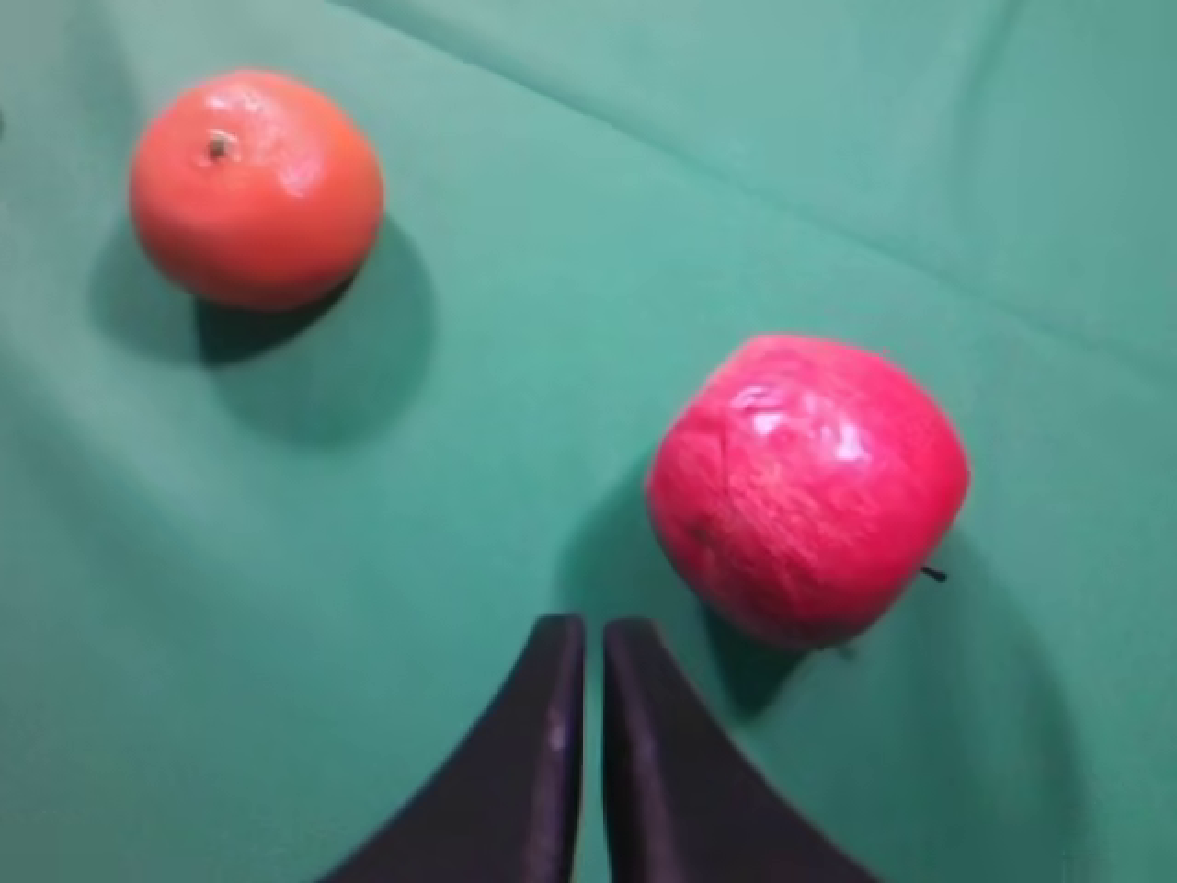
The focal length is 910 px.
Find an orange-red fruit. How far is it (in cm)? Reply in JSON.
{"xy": [254, 184], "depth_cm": 26.9}
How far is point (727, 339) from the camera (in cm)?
29.9
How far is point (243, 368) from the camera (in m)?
0.312
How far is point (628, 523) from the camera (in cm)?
28.5
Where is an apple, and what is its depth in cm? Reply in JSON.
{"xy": [808, 486], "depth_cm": 20.6}
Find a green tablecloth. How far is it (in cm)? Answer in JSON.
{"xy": [554, 241], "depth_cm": 31.6}
